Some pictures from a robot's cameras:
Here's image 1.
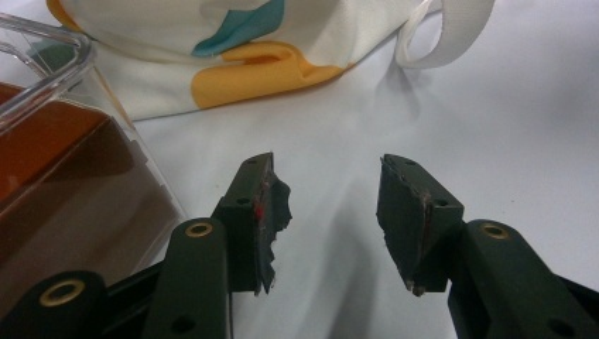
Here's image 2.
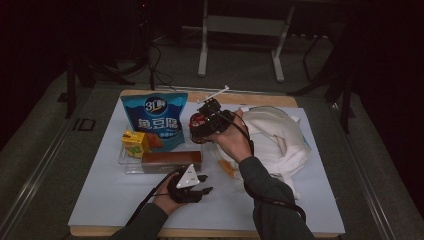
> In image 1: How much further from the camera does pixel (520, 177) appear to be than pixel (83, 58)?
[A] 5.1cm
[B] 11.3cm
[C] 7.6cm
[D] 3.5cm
C
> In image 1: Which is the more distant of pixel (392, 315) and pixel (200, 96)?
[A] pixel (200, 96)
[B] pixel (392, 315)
A
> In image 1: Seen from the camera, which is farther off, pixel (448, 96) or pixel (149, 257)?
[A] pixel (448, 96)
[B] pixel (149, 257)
A
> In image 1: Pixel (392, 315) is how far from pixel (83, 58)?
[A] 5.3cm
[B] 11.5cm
B
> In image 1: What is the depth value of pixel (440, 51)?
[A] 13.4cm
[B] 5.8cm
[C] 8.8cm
A
